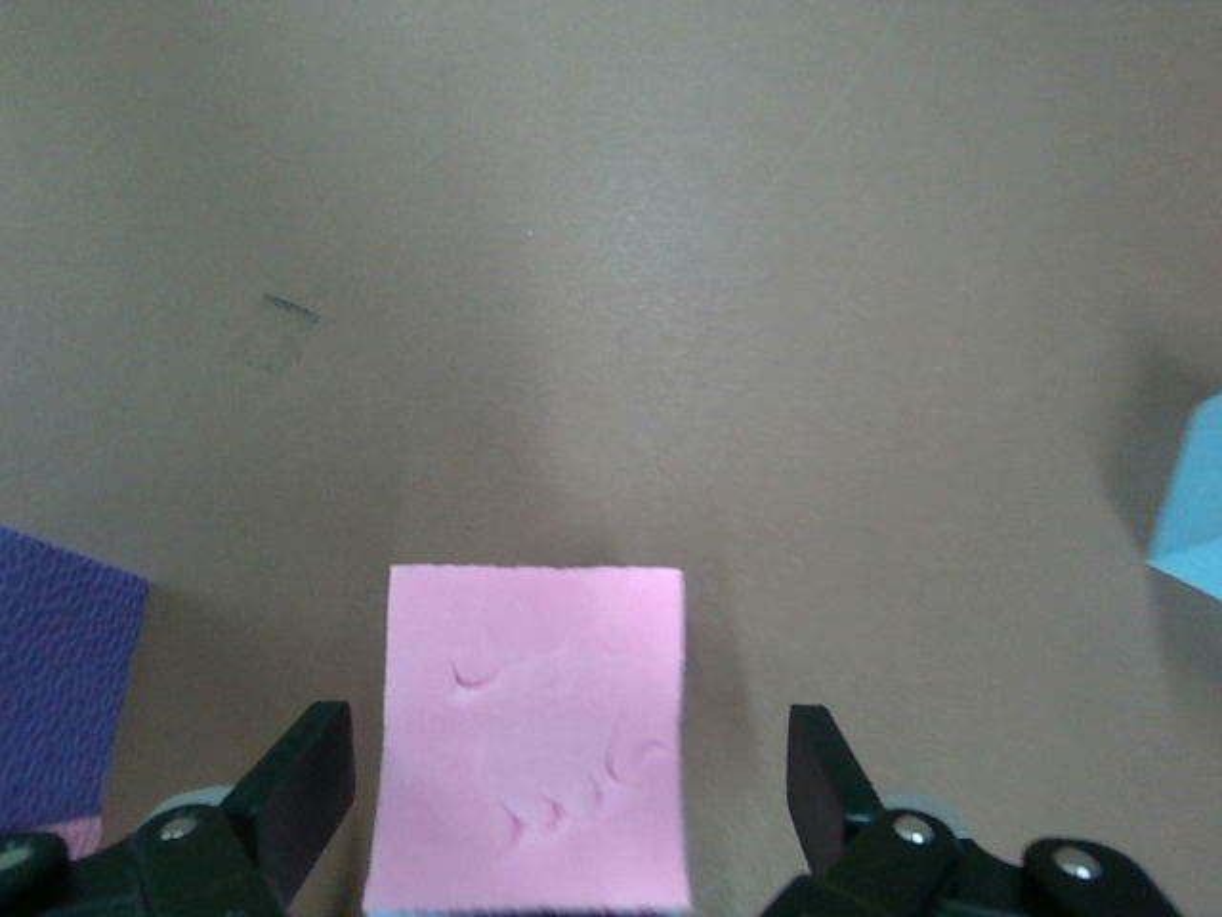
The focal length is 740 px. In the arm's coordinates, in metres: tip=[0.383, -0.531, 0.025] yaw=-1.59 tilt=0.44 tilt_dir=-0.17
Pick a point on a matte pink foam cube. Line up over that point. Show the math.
Matte pink foam cube: pixel (529, 734)
Going straight down, the gripper lands at: (570, 746)
Error right in the picture ≈ -0.007 m
Error up in the picture ≈ 0.003 m
Picture right, in the arm's axes = (cos(yaw), sin(yaw)) = (cos(-1.59), sin(-1.59)) = (-0.019, -1.000)
Picture up, in the arm's axes = (-sin(yaw), cos(yaw)) = (1.000, -0.019)
Move = error right × picture right + error up × picture up = -0.007 × (-0.019, -1.000) + 0.003 × (1.000, -0.019) = (0.003, 0.007) m
Target = tip + move = (0.383, -0.531) + (0.003, 0.007) = (0.386, -0.524) m
Length of the move = √(0.003² + 0.007²) = 0.008 m
Lined up to begin with (within 0.02 m)? 0.008 < 0.02, so yes
